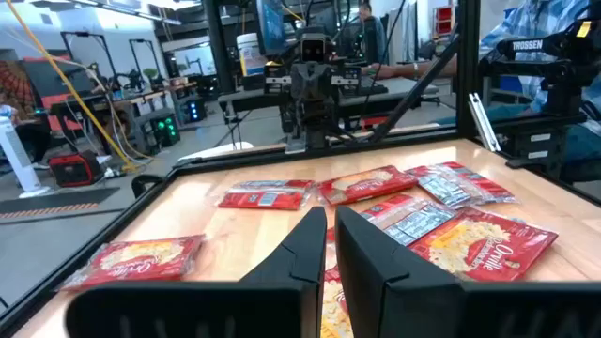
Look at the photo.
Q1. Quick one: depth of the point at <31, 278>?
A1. 195.9 centimetres

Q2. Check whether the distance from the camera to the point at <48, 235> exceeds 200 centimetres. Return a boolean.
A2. true

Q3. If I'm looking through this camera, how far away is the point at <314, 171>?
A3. 66.9 centimetres

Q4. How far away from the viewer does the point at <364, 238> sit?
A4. 7.9 centimetres

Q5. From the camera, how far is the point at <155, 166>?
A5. 368.8 centimetres

